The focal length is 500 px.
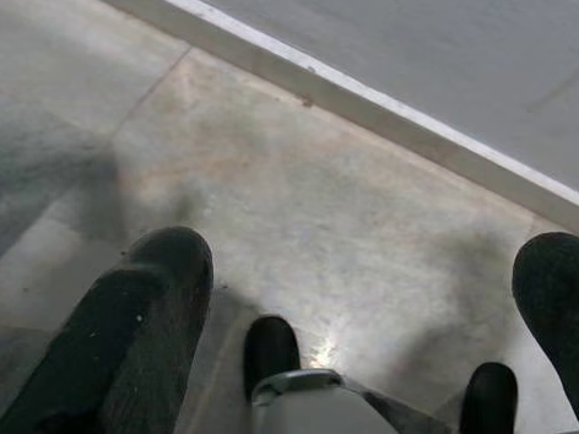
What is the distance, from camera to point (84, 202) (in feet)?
2.16

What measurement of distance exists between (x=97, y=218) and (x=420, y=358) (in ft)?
1.51

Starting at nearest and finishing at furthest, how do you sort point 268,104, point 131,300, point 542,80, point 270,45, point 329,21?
point 131,300, point 542,80, point 329,21, point 270,45, point 268,104

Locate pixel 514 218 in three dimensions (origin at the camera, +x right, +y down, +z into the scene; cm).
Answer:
(32.9, 0.2, 71.0)

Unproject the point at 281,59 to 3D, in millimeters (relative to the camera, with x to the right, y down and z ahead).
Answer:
(-9, -198, 629)

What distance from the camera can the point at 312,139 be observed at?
695mm

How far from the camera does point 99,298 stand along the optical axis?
73 mm

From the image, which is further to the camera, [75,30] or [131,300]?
[75,30]

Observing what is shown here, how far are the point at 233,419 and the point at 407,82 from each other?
463 mm

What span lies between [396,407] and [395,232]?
0.768ft

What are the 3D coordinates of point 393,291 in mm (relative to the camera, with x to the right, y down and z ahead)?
(142, 101, 680)

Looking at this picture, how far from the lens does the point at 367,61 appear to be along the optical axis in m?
0.57

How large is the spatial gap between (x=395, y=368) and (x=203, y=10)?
0.52m

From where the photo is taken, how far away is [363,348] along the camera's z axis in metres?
0.67

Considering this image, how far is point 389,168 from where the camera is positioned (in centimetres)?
70.0

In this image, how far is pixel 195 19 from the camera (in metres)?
0.63

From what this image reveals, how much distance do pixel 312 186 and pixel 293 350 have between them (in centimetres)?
21.6

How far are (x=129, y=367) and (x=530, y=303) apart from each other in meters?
0.07

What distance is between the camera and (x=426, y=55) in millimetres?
508

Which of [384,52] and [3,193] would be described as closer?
[384,52]

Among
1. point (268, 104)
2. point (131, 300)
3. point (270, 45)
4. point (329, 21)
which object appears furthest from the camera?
point (268, 104)

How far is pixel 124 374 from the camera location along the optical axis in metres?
0.06

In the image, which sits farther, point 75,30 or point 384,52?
point 75,30
